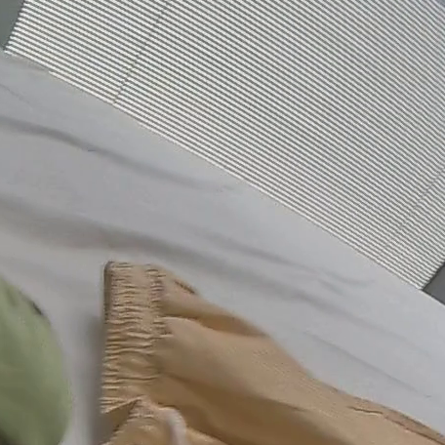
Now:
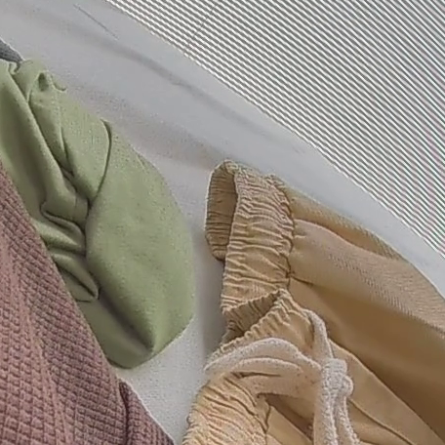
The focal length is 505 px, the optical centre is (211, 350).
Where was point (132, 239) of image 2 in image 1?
[4, 381]
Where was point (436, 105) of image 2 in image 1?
[372, 109]
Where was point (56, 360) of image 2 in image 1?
out of view
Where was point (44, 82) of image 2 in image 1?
out of view
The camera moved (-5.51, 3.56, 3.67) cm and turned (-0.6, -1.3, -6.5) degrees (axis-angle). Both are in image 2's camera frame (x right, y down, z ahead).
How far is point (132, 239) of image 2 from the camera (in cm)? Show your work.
Match in image 1: (4, 381)
Lens distortion: too large to triangulate
Depth by eye ≈ 16.5 cm
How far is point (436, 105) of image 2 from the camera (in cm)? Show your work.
Match in image 1: (372, 109)
Lens distortion: too large to triangulate
Depth by eye ≈ 106.2 cm
